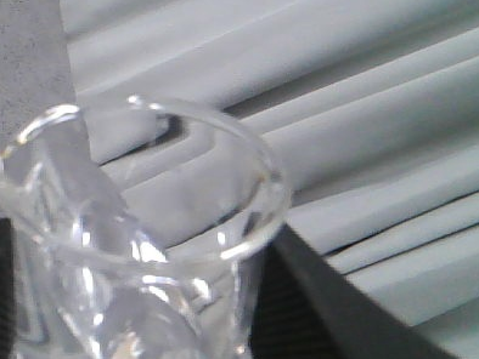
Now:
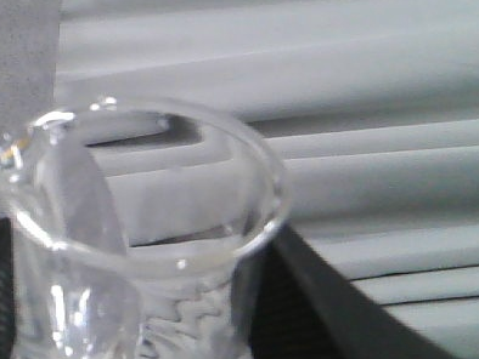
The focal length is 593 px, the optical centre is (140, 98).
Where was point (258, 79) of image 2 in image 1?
[271, 43]
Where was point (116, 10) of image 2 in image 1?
[116, 17]
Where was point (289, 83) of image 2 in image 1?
[303, 37]
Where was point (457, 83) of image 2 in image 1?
out of view
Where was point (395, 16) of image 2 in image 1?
out of view
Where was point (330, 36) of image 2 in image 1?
out of view
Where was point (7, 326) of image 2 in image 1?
on the gripper
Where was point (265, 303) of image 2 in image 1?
on the gripper
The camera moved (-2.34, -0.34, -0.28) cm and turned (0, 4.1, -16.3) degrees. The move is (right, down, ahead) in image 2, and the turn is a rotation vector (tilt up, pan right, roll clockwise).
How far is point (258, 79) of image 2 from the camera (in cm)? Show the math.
In image 1: (271, 43)
Lens distortion: small
With the camera's turn undone = (271, 43) rotated by (0, -4.1, 16.3) degrees = (238, 76)
Disparity in x = 238 - 258 = -20 px
Pixels from centre = 238 - 140 = 98 px
Depth = (focal length * move right - pixels from centre * move ahead) / disparity = (593 * (-2.34) - 98 * (-0.28)) / (-20) = (-1387.62 - (-27.44)) / (-20) = -1360.18 / (-20) = 68.0 cm
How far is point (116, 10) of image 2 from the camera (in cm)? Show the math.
In image 1: (116, 17)
Lens distortion: small
With the camera's turn undone = (116, 17) rotated by (0, -4.1, 16.3) degrees = (98, 7)
Disparity in x = 98 - 116 = -18 px
Pixels from centre = 98 - 140 = -42 px
Depth = (focal length * move right - pixels from centre * move ahead) / disparity = (593 * (-2.34) - (-42) * (-0.28)) / (-18) = (-1387.62 - 11.76) / (-18) = -1399.38 / (-18) = 77.7 cm
